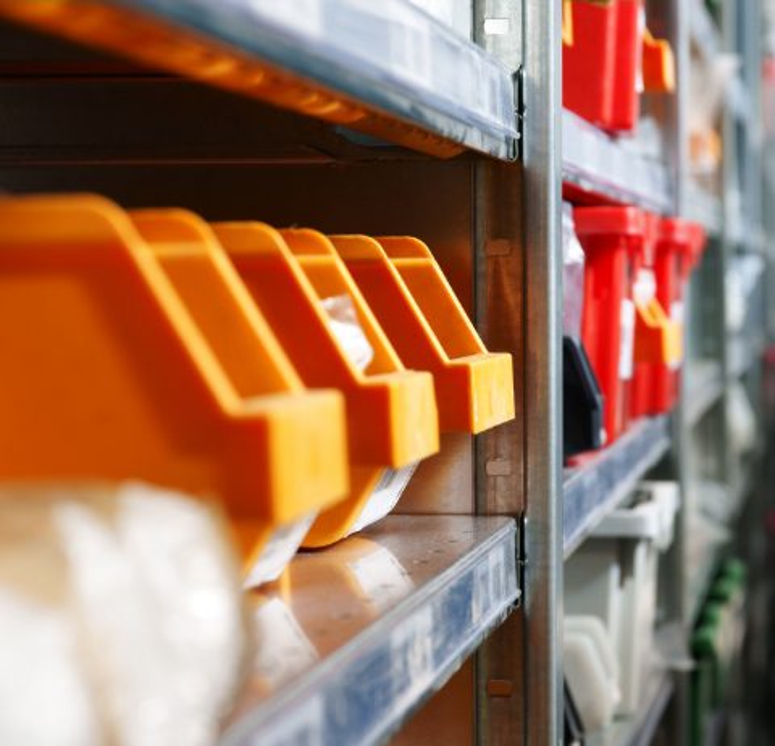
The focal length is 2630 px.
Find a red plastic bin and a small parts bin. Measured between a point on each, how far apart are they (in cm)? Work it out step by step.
Red plastic bin: pixel (611, 302), depth ≈ 200.6 cm
Small parts bin: pixel (326, 362), depth ≈ 136.8 cm
Offset across the image ≈ 20.8 cm
Depth offset = 200.6 − 136.8 = 63.8 cm
Total distance = √(offset across the image² + depth offset²) = √(20.8² + 63.8²) = 67.1 cm
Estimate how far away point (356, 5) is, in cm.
131.3
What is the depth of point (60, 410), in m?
1.22
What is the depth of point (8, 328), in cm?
120.7
